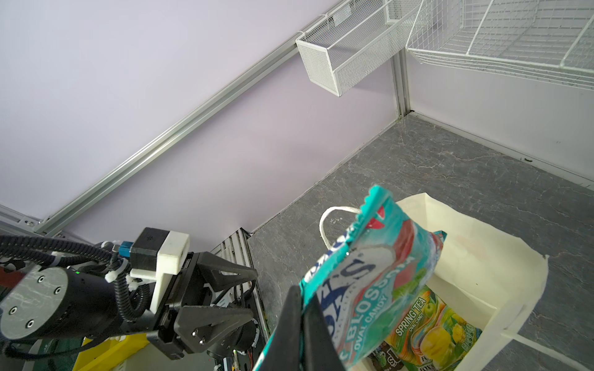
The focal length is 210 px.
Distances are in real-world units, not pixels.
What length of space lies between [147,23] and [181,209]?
0.438 meters

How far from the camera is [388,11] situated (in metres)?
0.550

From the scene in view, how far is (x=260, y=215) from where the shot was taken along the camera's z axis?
0.759m

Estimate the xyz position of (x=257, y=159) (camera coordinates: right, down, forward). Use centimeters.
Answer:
(-13.3, -5.7, 64.4)

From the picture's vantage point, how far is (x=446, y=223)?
0.254 meters

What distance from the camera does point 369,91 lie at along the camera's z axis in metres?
0.691

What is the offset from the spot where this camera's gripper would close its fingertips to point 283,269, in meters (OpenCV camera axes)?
(-0.046, 0.192, 0.497)

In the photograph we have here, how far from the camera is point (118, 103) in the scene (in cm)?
44.8

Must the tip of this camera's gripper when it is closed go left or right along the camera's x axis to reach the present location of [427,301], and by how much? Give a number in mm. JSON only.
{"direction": "right", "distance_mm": 226}

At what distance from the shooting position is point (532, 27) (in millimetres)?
358

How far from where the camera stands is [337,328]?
93 millimetres

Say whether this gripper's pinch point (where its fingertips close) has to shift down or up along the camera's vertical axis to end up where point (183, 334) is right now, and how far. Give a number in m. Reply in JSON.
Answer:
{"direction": "down", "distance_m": 0.110}

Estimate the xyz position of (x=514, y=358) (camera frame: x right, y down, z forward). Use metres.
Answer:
(0.333, 0.263, 0.322)

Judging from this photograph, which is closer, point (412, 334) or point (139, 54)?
point (412, 334)

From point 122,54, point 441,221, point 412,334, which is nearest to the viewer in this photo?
point 441,221

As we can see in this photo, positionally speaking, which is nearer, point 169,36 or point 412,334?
point 412,334

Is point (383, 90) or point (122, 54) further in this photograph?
point (383, 90)

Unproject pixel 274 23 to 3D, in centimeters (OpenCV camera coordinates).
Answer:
(-6.1, -34.2, 48.8)

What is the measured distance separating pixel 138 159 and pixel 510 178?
2.839 ft

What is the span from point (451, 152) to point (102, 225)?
0.974 m

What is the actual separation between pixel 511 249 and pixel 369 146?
0.549 meters

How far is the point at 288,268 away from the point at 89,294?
434mm

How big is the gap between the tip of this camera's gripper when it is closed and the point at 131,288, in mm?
241

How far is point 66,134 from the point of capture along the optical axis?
1.443 feet

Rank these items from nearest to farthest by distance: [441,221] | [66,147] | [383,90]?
[441,221] < [66,147] < [383,90]

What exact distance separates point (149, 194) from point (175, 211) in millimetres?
86

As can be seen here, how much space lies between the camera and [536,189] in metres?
0.439
